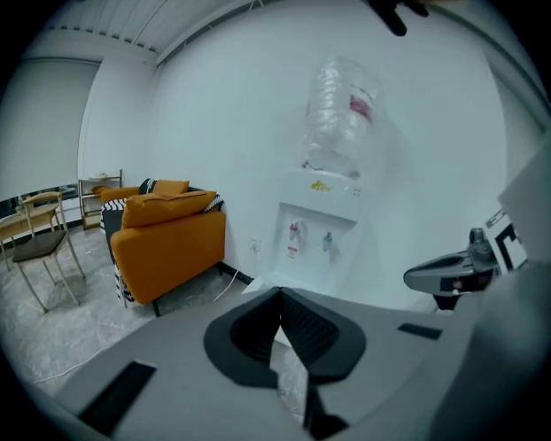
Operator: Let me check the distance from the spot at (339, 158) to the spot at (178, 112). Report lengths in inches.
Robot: 62.6
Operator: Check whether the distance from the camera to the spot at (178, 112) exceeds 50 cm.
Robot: Yep.
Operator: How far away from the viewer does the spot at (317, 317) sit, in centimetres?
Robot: 6.1
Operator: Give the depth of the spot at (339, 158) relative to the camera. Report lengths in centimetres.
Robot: 38.9
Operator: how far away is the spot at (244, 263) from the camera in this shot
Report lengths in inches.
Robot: 37.3
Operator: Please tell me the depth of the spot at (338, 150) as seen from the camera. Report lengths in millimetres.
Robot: 376
